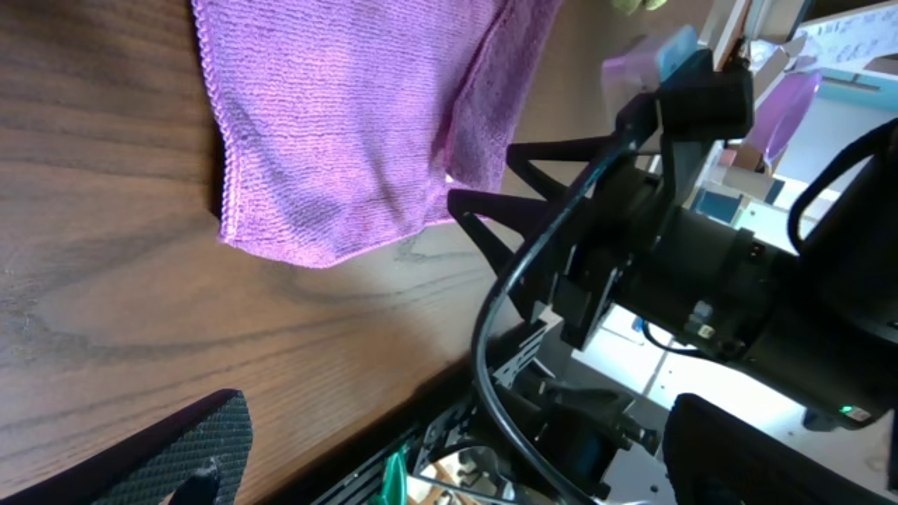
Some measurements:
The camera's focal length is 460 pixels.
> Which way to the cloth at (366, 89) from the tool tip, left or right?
left
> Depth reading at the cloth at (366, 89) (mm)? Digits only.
208
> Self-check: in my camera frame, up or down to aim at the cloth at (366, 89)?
up
